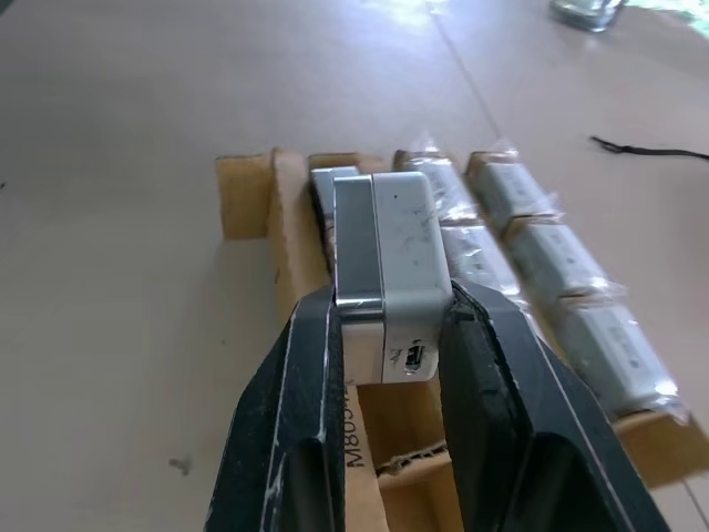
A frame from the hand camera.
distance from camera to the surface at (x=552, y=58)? It's roughly 0.436 metres from the lens.
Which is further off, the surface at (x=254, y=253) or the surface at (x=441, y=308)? Looks like the surface at (x=254, y=253).
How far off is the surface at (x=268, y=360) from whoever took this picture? Approximately 0.070 metres.
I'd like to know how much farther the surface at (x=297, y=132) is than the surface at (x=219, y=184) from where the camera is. By about 0.094 metres.
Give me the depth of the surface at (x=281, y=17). Its depth is about 0.415 metres.
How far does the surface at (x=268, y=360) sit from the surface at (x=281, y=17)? My estimate is 0.430 metres.
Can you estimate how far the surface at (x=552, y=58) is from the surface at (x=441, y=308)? Close to 0.451 metres.
